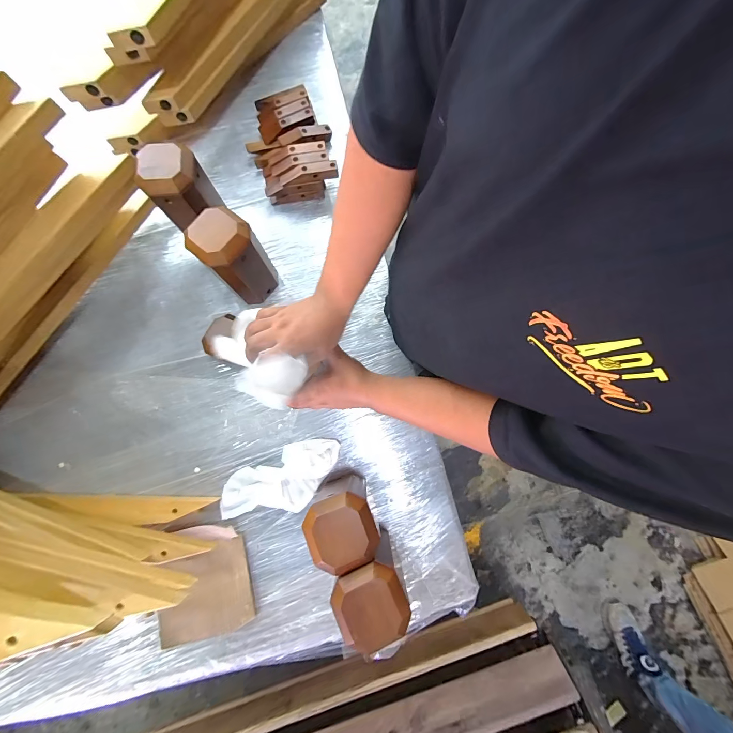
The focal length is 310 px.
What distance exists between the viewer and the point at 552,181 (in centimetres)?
17.3

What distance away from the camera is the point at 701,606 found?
137.5 centimetres

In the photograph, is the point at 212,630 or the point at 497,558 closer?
the point at 212,630

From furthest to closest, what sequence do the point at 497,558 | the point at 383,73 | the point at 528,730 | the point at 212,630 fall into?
1. the point at 497,558
2. the point at 528,730
3. the point at 212,630
4. the point at 383,73

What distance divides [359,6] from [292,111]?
2012 millimetres

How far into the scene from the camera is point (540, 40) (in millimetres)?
154

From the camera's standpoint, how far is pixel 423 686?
2.397 feet

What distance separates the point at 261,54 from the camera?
0.804 m

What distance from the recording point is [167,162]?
1.791 ft

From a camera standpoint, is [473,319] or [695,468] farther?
[473,319]

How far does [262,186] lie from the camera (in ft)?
2.462

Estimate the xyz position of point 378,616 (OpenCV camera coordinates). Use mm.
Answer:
(15, 320, 402)

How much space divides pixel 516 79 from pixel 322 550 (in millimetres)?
504

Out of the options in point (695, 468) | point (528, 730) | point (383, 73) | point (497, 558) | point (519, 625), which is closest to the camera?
point (695, 468)

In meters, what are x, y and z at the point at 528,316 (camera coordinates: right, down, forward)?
(0.120, -0.037, 0.233)

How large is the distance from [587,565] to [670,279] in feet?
5.783

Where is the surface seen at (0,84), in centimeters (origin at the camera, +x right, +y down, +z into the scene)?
(-51.4, -39.6, 44.1)

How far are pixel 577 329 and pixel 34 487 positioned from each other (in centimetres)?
95.2

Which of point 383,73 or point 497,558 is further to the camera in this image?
point 497,558

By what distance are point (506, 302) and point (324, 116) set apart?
0.847 meters

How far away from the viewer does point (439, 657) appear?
771 millimetres

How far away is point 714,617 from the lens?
1.347 metres

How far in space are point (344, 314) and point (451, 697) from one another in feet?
2.909
